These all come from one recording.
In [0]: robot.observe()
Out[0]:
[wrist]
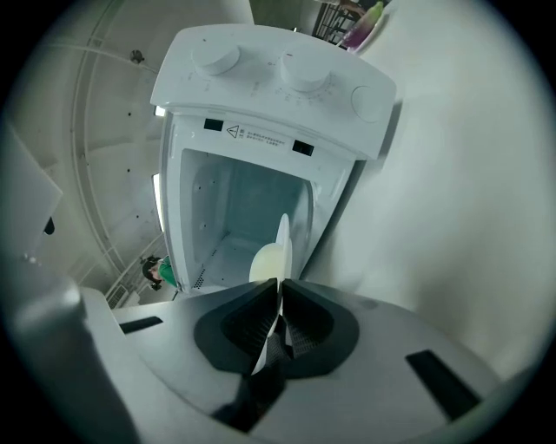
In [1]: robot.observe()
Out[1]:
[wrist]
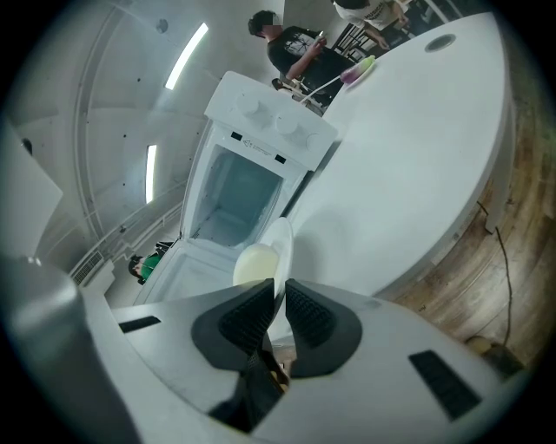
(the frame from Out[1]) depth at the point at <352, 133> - 202 millimeters
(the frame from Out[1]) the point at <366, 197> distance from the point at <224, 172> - 484 millimeters
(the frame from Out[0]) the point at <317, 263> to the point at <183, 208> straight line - 226 millimeters
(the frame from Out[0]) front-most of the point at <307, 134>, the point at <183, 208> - The point at <307, 134>
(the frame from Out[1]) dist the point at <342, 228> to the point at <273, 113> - 215 millimeters
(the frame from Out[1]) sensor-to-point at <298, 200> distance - 312 millimeters
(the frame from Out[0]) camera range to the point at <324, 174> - 144 millimeters
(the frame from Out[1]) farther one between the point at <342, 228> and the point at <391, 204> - The point at <342, 228>
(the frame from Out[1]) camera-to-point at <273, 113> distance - 190 millimeters
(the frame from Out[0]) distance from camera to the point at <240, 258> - 393 millimeters
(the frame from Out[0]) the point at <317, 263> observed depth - 207 millimeters
